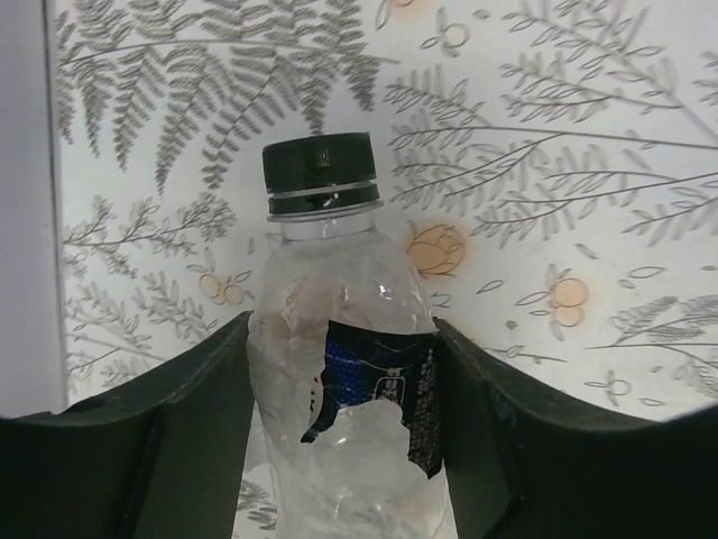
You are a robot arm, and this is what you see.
(1) Give me the range from the camera to point (401,83). In centimeters, please. No need to be exact.
Solution: Around 14 centimeters.
(2) 9 centimeters: is point (329,112) farther than that from the camera?
Solution: Yes.
(3) Which is farther away in this picture, point (469,430) or point (580,73)?
Solution: Point (580,73).
